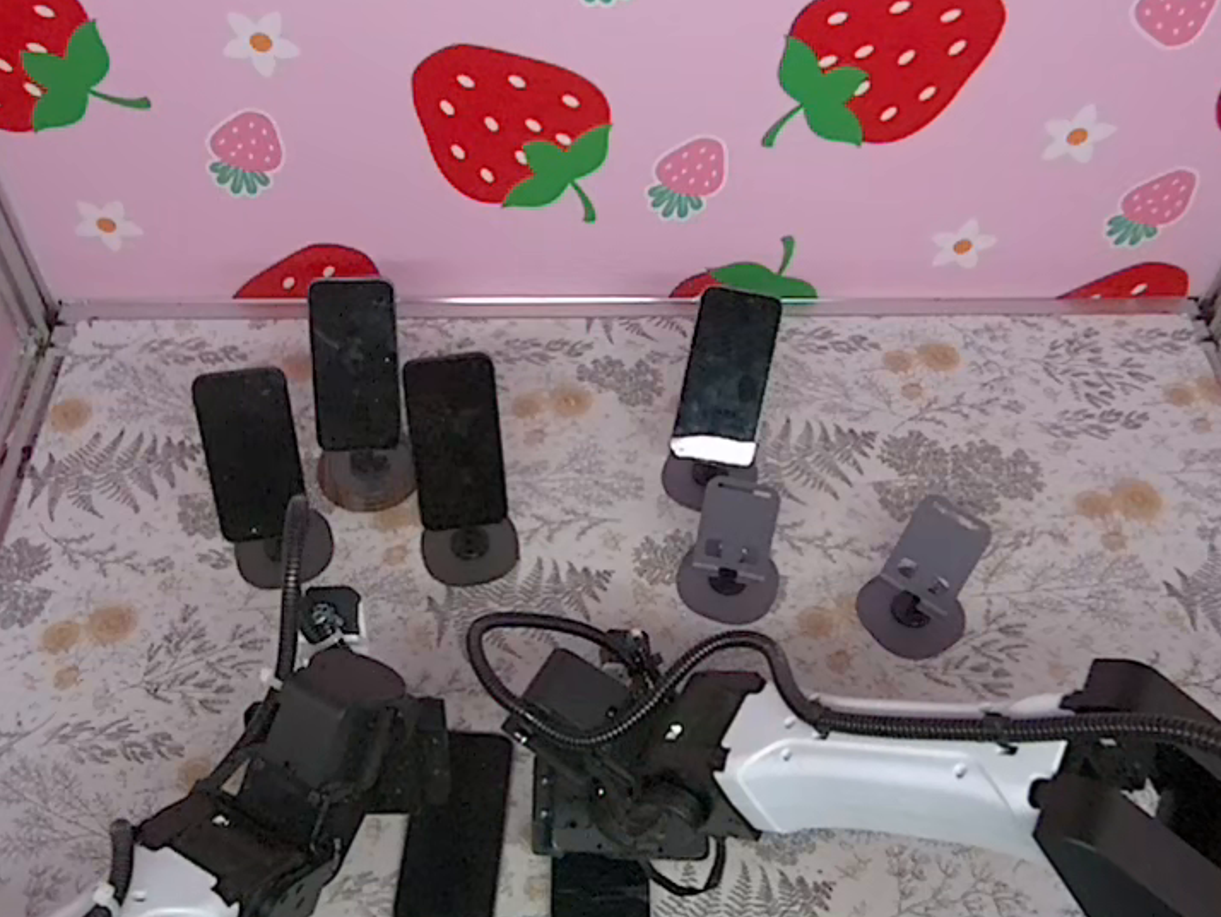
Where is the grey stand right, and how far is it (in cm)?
(943, 544), 95.1 cm
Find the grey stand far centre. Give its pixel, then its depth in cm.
(684, 474), 110.6 cm
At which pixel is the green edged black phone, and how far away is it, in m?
(722, 408), 1.034 m
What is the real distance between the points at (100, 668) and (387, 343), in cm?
34.3
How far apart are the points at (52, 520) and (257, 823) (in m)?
0.522
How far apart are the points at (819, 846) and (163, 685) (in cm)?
51.3
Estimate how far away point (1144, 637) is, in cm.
100.8
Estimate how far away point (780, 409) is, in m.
1.159
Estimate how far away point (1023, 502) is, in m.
1.091
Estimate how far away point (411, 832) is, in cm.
90.0
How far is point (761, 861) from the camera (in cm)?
88.9
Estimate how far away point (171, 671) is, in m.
0.987
